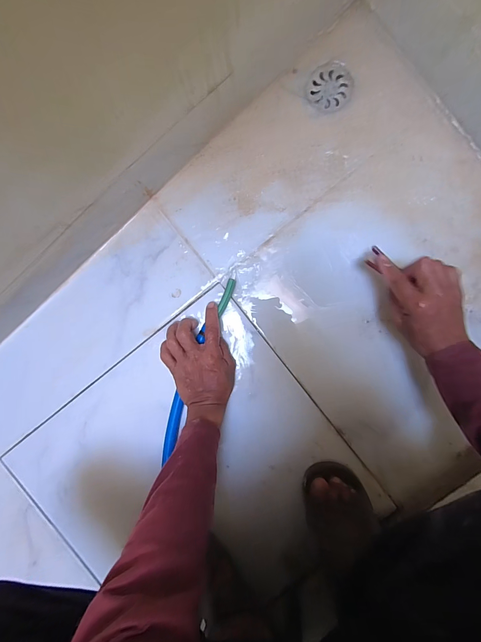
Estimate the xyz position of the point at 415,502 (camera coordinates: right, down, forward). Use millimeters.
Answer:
(301, 312, 516)

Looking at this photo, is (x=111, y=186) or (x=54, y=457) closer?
(x=111, y=186)

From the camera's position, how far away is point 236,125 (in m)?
0.492

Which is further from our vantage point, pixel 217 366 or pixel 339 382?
pixel 339 382

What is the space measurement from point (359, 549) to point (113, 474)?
0.416 meters

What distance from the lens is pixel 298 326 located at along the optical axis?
0.513 m

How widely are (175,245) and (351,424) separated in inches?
16.52

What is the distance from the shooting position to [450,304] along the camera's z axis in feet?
1.252

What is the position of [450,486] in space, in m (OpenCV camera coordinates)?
(0.347, 0.273, 0.496)

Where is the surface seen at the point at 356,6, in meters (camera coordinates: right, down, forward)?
(0.177, -0.478, 0.457)

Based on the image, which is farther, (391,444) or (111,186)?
(391,444)

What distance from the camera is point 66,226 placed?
1.326ft

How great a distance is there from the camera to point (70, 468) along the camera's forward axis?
0.525 meters

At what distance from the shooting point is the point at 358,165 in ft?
1.595

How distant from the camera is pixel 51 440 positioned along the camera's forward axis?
52.0 centimetres

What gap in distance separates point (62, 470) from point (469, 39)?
0.881 metres

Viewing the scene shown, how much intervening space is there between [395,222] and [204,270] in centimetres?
32.1

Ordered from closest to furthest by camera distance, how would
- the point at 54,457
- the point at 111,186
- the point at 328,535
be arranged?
1. the point at 111,186
2. the point at 328,535
3. the point at 54,457

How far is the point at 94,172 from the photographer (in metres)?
0.403

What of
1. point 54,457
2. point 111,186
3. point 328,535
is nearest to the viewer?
point 111,186

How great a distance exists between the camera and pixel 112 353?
514mm

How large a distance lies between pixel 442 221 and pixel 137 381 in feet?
1.882

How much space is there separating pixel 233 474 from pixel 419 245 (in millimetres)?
486
